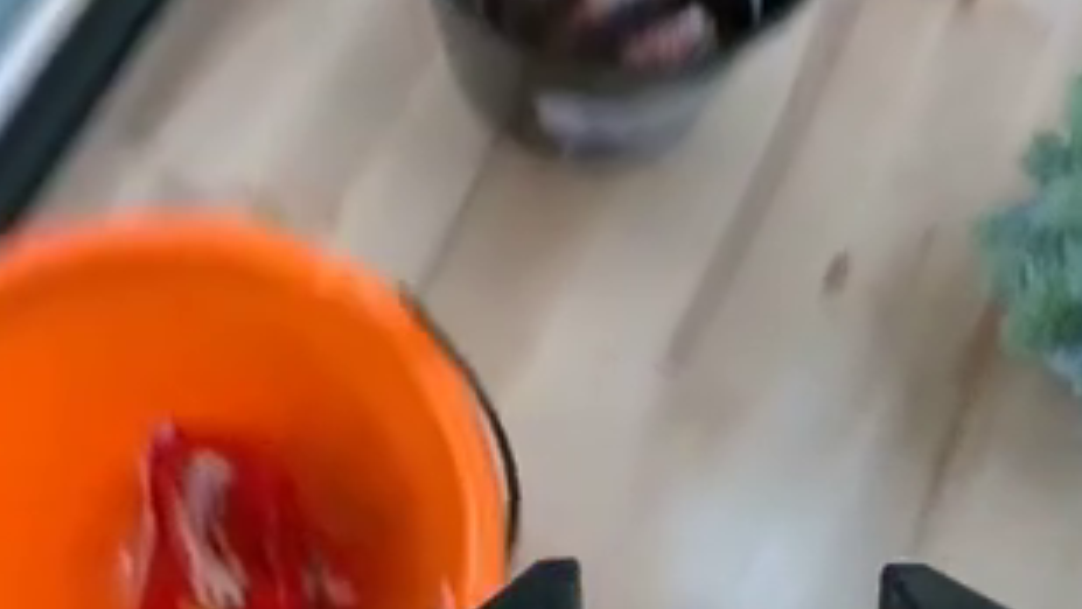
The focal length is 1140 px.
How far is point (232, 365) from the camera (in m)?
0.350
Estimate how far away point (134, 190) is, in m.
0.415
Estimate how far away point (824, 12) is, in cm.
47.2
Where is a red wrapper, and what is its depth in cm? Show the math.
Location: (225, 565)
Opposite edges: (142, 596), (314, 527)
Size in pixels = √((314 − 142)² + (596 − 527)²) = 185 px
Actual size ≈ 6.0 cm
Depth = focal length × actual size ÷ size in pixels = 1140 × 6.0 ÷ 185 = 37.0 cm
